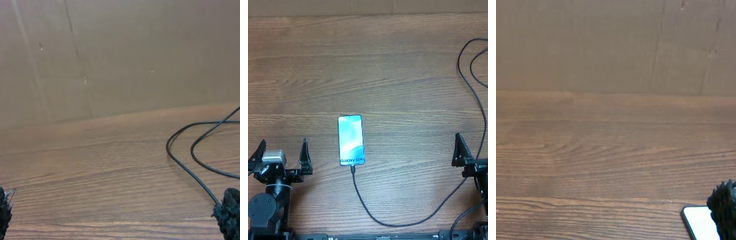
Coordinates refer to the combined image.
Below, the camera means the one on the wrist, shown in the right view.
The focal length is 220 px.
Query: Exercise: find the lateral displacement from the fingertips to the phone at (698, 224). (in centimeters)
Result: 12.8 to the right
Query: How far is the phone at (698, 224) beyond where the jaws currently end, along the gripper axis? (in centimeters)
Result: 10.8
